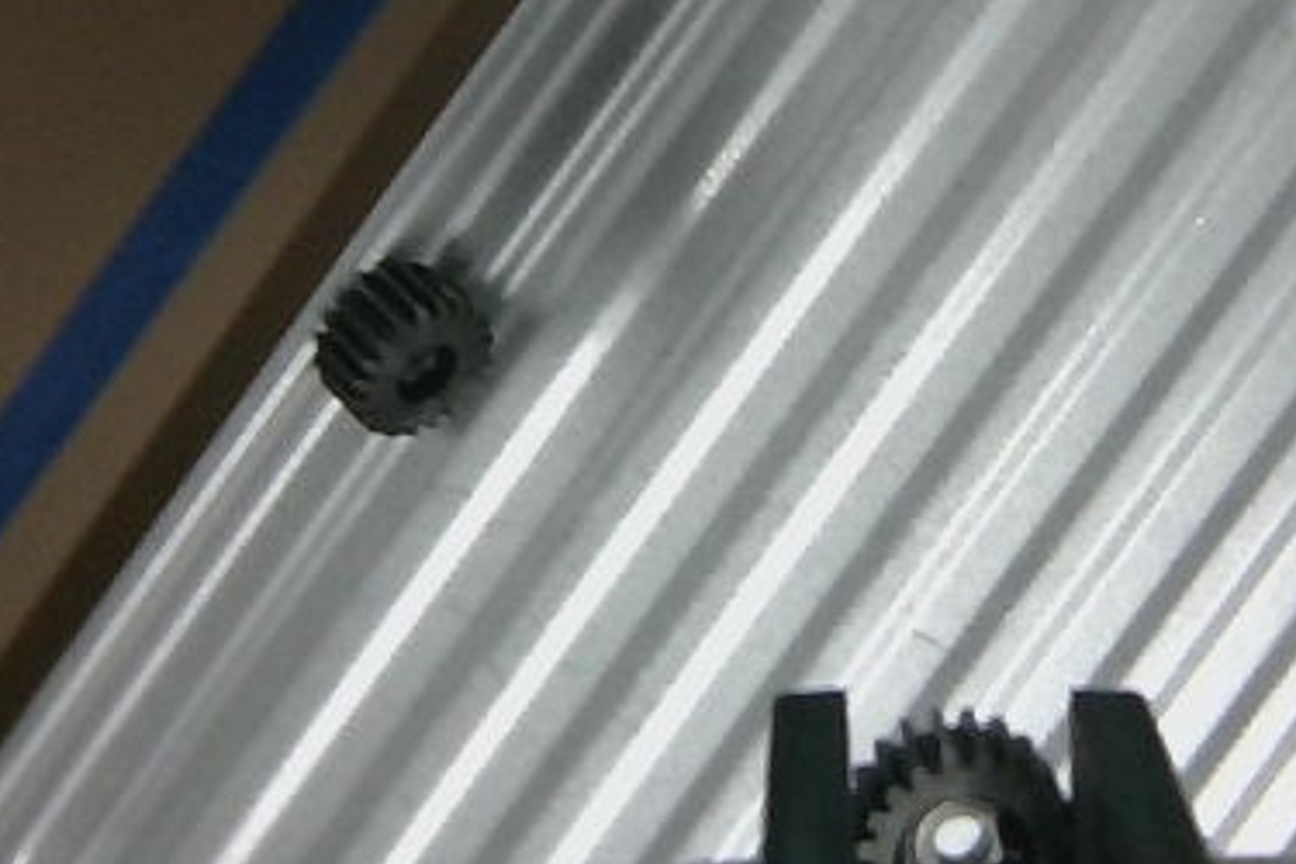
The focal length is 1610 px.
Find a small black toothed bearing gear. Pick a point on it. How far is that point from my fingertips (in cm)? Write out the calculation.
Where the fingertips would meet: at (958, 793), depth ≈ 16.0 cm
Small black toothed bearing gear: at (406, 336), depth ≈ 21.4 cm
Ahead = object depth - fingertip depth = 21.4 - 16.0 = 5.4 cm
Right of the fingertips ≈ -6.9 cm
Down from the fingertips ≈ -4.1 cm
Distance = √(ahead² + right² + down²) = √(5.4² + (-6.9)² + (-4.1)²) = 9.7 cm
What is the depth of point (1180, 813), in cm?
12.9
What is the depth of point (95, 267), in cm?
23.0
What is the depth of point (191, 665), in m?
0.233
